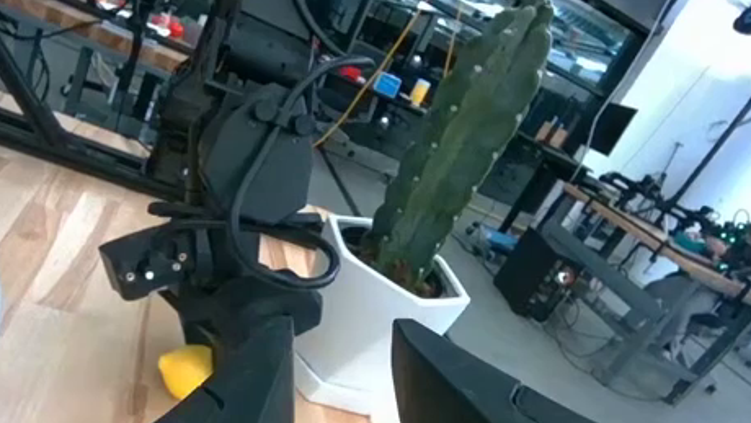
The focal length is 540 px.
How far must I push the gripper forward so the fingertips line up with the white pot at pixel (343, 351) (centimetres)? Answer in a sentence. Looking down the gripper's axis, the fingertips are behind the white pot by 30.3 centimetres.
